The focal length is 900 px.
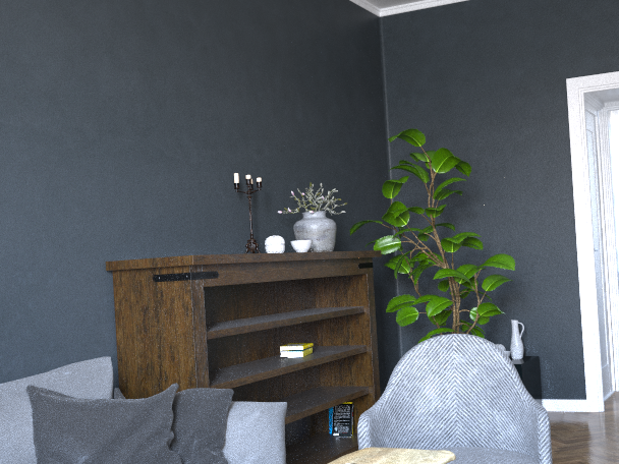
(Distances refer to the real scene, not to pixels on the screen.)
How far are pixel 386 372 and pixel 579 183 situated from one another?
190cm

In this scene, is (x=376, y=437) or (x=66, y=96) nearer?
(x=376, y=437)

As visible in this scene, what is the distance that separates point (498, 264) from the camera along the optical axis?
5.03 meters

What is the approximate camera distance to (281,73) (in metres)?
5.41

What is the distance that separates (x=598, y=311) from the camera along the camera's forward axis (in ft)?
19.9

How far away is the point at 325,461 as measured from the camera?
183 inches

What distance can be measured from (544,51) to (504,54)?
282 millimetres

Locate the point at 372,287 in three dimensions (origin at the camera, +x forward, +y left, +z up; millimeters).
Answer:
(5317, -371, -328)

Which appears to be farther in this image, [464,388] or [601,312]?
[601,312]

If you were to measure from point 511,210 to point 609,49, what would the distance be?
4.14 ft

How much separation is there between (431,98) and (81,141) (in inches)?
134

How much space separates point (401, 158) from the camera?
6732 millimetres

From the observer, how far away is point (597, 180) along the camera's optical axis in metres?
6.79

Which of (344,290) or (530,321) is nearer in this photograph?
(344,290)

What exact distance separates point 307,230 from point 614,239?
3050mm

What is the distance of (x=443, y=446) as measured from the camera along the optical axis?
3.27 m

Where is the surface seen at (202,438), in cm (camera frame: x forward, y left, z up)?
(315, 37, -72)

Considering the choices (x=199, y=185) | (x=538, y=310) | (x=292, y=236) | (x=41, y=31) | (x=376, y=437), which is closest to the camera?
(x=376, y=437)

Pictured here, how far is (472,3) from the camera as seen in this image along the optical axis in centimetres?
649

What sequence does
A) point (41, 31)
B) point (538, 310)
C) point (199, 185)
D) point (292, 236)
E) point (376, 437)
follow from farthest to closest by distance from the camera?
point (538, 310) → point (292, 236) → point (199, 185) → point (41, 31) → point (376, 437)

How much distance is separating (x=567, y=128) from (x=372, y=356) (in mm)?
2211

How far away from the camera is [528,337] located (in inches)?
247

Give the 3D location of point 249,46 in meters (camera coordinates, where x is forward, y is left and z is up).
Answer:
(5.11, 0.33, 1.04)
